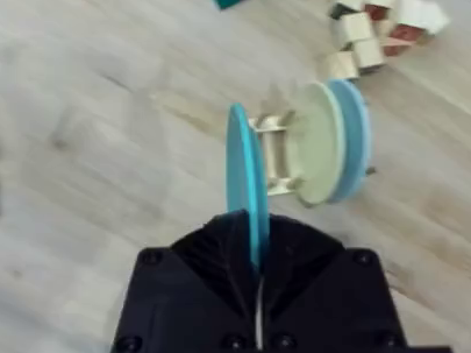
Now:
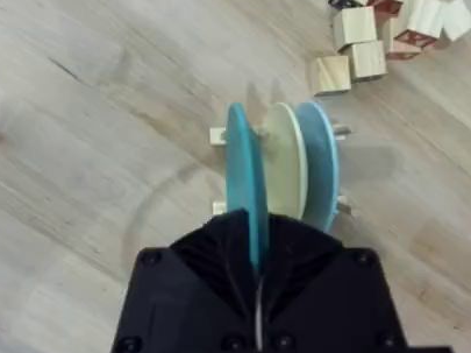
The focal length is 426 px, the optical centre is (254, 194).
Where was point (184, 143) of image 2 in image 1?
[222, 137]
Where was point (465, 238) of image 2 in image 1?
[469, 198]
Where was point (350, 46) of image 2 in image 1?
[353, 43]
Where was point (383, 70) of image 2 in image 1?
[381, 60]
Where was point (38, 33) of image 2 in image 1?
[91, 53]
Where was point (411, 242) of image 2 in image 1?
[424, 206]
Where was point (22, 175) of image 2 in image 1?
[83, 175]
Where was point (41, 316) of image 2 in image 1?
[106, 304]
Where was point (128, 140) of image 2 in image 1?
[174, 137]
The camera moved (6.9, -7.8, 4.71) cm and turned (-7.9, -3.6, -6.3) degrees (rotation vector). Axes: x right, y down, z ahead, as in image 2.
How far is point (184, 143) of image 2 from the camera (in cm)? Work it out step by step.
Same point in image 1: (222, 137)
Lens distortion: small
Without the rotation = (222, 137) rotated by (7.9, 3.6, 6.3) degrees = (258, 74)
Disparity in x = 258 - 184 = 74 px
Pixels from centre = 258 - 254 = 4 px
Depth = (focal length · move right - pixels from centre · move ahead) / disparity = (426 · 6.9 - 4 · 4.71) / 74 = (2939.4 - 18.84) / 74 = 2920.56 / 74 = 39.5 cm
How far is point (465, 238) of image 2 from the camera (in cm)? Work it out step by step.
Same point in image 1: (469, 198)
Lens distortion: small
Without the rotation = (469, 198) rotated by (7.9, 3.6, 6.3) degrees = (506, 164)
Disparity in y = 164 - 238 = -74 px
Pixels from centre = 164 - 194 = -30 px
Depth = (focal length · move down - pixels from centre · move ahead) / disparity = (426 · (-7.8) - (-30) · 4.71) / (-74) = (-3322.8 - (-141.3)) / (-74) = -3181.5 / (-74) = 43.0 cm
